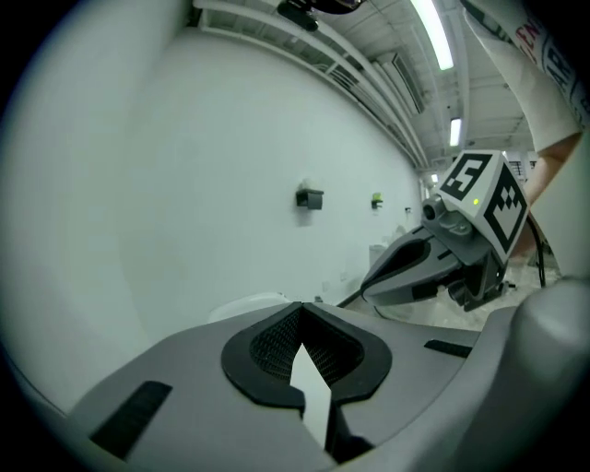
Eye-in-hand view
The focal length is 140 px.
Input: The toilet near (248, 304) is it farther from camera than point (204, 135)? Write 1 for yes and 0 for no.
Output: 0
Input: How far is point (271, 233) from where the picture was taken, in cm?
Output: That's 86.2 cm.
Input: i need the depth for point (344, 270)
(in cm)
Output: Looks like 131.4 cm.
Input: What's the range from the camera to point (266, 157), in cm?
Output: Roughly 81.9 cm.
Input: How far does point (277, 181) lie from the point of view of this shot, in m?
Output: 0.872 m or so.
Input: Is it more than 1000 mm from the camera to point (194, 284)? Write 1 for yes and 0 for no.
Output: 0
